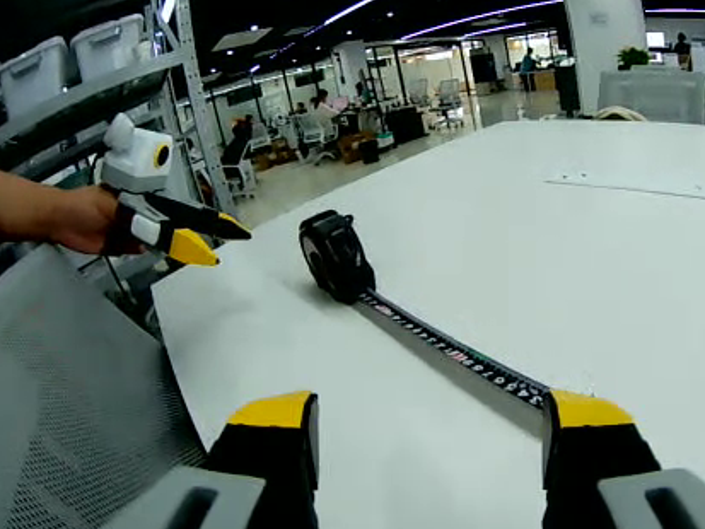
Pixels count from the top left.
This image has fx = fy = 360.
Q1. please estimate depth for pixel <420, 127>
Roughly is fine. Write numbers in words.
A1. Four hundred fifty centimetres

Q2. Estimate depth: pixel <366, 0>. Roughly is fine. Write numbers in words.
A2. Four hundred twenty-eight centimetres

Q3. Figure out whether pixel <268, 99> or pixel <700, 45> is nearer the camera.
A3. Pixel <700, 45>

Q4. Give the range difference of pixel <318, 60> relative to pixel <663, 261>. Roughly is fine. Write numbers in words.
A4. Four hundred ninety-five centimetres

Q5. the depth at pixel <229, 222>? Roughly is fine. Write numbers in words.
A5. Forty centimetres

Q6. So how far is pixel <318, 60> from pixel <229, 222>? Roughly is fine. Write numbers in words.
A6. Five hundred seventy-eight centimetres

